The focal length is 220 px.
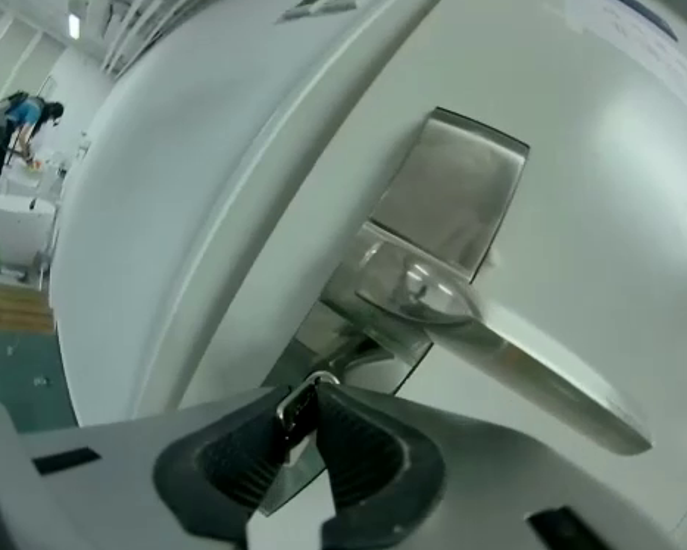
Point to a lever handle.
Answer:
(537,368)

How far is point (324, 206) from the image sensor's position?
16.3 cm

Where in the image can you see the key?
(297,415)

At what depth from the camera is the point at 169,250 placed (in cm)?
28.6

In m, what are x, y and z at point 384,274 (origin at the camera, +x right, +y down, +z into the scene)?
(0.025, 0.000, 0.135)

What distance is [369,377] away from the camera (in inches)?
5.05

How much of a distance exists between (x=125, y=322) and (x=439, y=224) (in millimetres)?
520

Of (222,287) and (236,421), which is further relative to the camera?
(222,287)

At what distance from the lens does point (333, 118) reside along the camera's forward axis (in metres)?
0.220

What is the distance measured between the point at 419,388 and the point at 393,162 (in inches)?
6.06

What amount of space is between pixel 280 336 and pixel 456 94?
0.784 ft

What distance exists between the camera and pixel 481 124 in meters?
0.138

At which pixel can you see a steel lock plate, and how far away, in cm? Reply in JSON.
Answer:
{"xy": [455, 193], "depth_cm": 13.2}

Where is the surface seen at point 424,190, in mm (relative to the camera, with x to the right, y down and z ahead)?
(52, -53, 137)

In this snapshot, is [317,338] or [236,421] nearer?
[236,421]

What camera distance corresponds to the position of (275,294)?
16.2cm

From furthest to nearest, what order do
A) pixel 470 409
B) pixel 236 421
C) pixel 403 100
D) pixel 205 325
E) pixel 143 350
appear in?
pixel 143 350 > pixel 205 325 > pixel 403 100 > pixel 470 409 > pixel 236 421

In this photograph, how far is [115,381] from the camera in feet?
0.973

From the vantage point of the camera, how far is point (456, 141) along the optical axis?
13.8cm

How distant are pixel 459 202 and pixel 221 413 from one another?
0.533ft

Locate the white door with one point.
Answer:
(624, 155)
